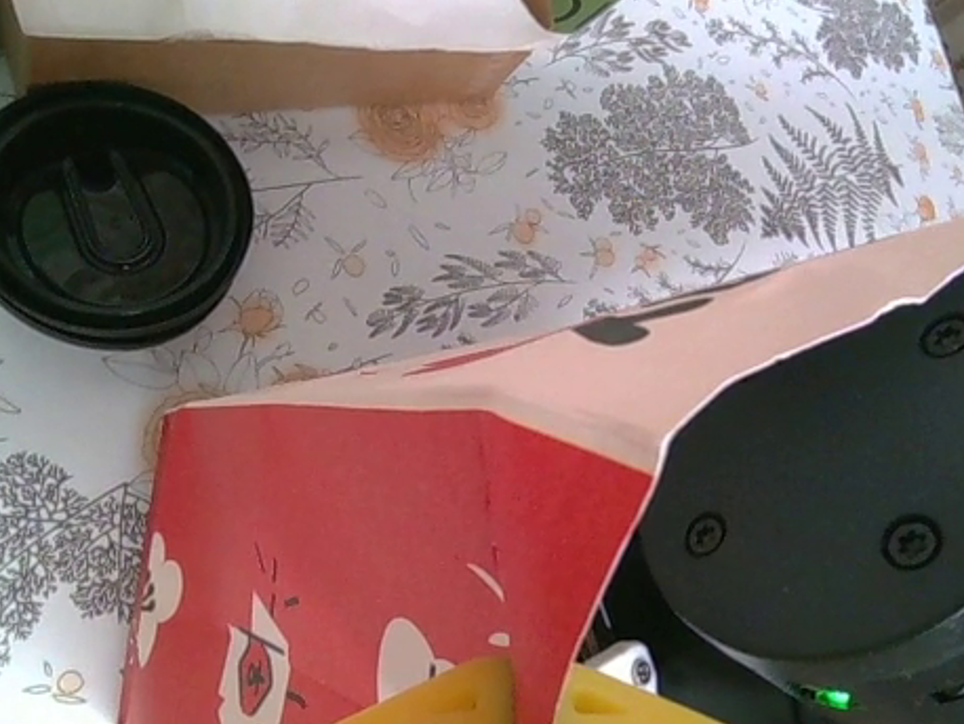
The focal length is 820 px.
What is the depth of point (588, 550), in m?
0.066
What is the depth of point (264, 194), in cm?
33.7
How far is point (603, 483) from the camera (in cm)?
6.4
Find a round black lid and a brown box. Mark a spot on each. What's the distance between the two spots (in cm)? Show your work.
Round black lid: at (104, 198), depth ≈ 28.6 cm
Brown box: at (211, 74), depth ≈ 30.2 cm
Offset across the image ≈ 5.9 cm
Depth offset = 30.2 - 28.6 = 1.6 cm
Total distance = √(offset across the image² + depth offset²) = √(5.9² + 1.6²) = 6.1 cm
